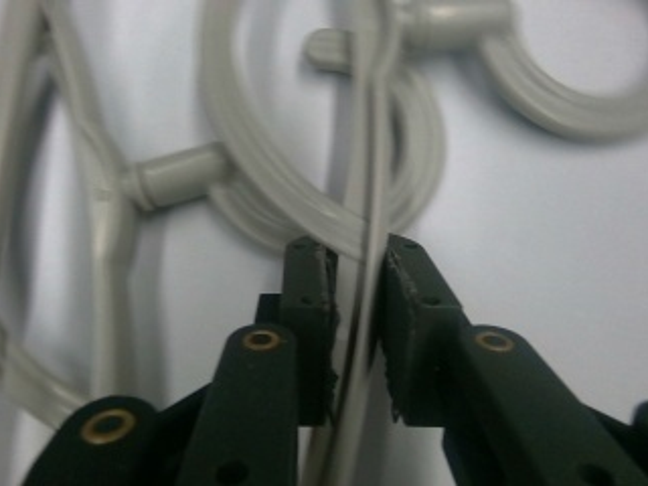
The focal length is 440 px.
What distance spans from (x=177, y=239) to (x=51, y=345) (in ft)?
0.153

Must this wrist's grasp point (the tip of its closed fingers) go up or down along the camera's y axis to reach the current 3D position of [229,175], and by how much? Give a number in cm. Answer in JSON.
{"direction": "up", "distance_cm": 2.5}

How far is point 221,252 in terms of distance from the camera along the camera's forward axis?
0.123 meters

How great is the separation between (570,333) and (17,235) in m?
0.158

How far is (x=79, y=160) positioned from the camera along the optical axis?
0.123 metres

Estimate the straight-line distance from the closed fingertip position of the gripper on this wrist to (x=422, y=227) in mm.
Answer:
23

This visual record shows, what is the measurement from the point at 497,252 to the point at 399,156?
0.127ft

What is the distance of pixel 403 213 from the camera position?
10.4 centimetres

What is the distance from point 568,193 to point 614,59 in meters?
0.042

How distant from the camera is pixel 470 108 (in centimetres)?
12.6

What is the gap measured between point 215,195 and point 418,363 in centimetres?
7.2

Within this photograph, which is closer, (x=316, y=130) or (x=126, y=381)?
(x=126, y=381)

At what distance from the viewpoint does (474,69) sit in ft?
0.418

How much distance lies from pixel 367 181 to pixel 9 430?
0.375 feet

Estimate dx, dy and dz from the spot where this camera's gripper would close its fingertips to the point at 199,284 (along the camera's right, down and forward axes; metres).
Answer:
(-0.041, 0.004, 0.009)

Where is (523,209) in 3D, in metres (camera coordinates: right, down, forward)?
(0.053, -0.009, 0.118)

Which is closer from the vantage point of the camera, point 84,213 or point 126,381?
point 126,381

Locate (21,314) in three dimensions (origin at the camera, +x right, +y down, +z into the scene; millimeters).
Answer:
(-89, 21, 125)

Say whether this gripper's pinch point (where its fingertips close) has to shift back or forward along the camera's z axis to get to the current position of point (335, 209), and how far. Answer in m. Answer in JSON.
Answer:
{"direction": "back", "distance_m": 0.022}

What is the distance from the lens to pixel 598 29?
0.127 metres

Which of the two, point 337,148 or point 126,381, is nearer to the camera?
point 126,381

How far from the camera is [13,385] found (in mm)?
92

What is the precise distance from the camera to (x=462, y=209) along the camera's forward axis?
12.0cm

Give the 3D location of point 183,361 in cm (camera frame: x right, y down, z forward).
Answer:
(-3.8, 3.2, 11.7)

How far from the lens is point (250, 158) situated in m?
0.093
